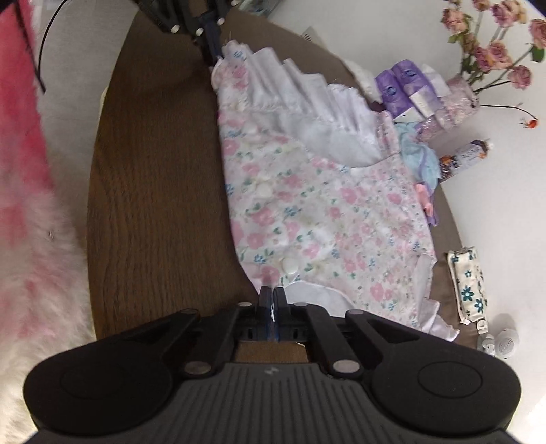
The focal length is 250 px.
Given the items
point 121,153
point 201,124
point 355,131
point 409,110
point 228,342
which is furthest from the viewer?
point 409,110

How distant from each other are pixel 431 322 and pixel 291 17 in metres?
1.726

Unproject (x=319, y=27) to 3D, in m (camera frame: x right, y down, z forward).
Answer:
(0.238, -1.080, 1.025)

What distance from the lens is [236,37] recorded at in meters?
0.310

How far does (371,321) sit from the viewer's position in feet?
0.267

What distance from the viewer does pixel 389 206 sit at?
0.356m

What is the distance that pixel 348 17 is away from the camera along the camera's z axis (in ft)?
2.854

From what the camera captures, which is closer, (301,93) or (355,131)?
(301,93)

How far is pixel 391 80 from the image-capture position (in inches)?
20.69

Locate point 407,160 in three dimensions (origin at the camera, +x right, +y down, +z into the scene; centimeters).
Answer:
(28.4, -15.2, 48.1)

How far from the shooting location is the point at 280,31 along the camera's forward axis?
0.411m

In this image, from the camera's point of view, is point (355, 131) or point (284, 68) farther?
point (355, 131)

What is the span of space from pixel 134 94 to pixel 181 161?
86mm

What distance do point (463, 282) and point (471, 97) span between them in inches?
18.89

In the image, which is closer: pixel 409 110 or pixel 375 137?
pixel 375 137

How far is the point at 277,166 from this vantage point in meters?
0.238

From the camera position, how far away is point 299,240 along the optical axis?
21.7 cm

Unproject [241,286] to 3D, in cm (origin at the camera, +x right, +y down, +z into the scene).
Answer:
(-2.4, 3.9, 18.1)

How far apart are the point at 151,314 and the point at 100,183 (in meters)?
0.094

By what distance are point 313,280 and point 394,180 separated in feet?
0.849

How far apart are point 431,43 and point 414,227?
77.7 cm

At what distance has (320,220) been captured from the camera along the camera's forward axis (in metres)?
0.241

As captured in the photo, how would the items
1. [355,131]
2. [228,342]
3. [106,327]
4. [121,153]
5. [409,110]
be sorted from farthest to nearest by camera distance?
1. [409,110]
2. [355,131]
3. [121,153]
4. [106,327]
5. [228,342]
